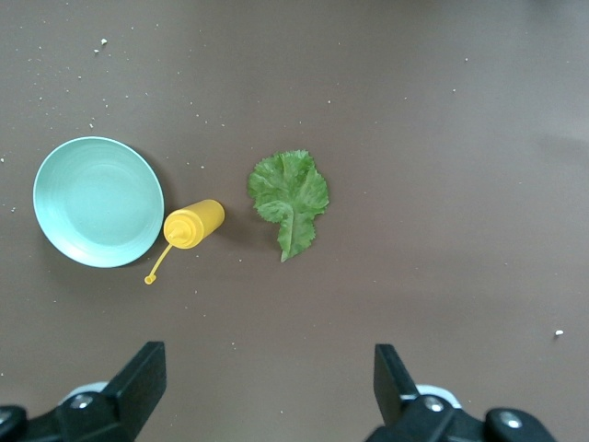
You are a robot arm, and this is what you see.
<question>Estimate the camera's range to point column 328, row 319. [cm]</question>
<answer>58.9</answer>
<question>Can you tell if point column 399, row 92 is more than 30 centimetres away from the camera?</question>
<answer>Yes</answer>
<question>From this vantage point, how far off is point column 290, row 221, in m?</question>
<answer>0.549</answer>
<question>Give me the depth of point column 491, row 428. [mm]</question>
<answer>94</answer>
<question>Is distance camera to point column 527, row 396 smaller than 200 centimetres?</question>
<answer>Yes</answer>
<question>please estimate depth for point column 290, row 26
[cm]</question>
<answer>51.3</answer>
